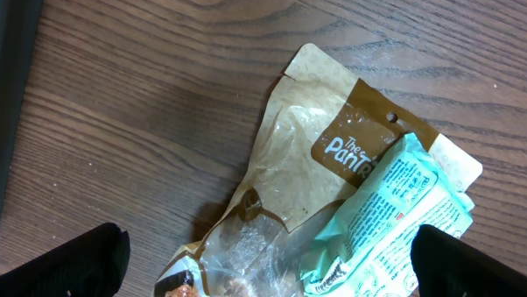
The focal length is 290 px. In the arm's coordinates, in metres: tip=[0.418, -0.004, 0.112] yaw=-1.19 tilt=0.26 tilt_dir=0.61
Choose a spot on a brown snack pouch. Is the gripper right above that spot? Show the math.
Brown snack pouch: pixel (333, 124)
Where the gripper would land: (266, 164)
Offset right in the image ≈ 0.042 m
Offset up in the image ≈ 0.025 m
Image right, in the arm's axes = (cos(yaw), sin(yaw)) = (cos(-1.19), sin(-1.19)) = (0.372, -0.928)
Image up, in the arm's axes = (-sin(yaw), cos(yaw)) = (0.928, 0.372)
Move = offset right × image right + offset up × image up = 0.042 × (0.372, -0.928) + 0.025 × (0.928, 0.372) = (0.039, -0.030) m
Goal = tip + move = (0.418, -0.004) + (0.039, -0.030) = (0.457, -0.034) m
Distance to move = √(0.039² + (-0.030)²) = 0.049 m
Lined up (within 0.02 m)? 0.049 ≥ 0.02, so no
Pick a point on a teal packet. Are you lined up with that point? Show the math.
Teal packet: pixel (355, 262)
Where the gripper would land: (266, 164)
Offset right in the image ≈ 0.056 m
Offset up in the image ≈ -0.055 m
Image right, in the arm's axes = (cos(yaw), sin(yaw)) = (cos(-1.19), sin(-1.19)) = (0.372, -0.928)
Image up, in the arm's axes = (-sin(yaw), cos(yaw)) = (0.928, 0.372)
Move = offset right × image right + offset up × image up = 0.056 × (0.372, -0.928) + (-0.055) × (0.928, 0.372) = (-0.030, -0.072) m
Goal = tip + move = (0.418, -0.004) + (-0.030, -0.072) = (0.388, -0.076) m
Distance to move = √((-0.030)² + (-0.072)²) = 0.078 m
Lined up (within 0.02 m)? 0.078 ≥ 0.02, so no
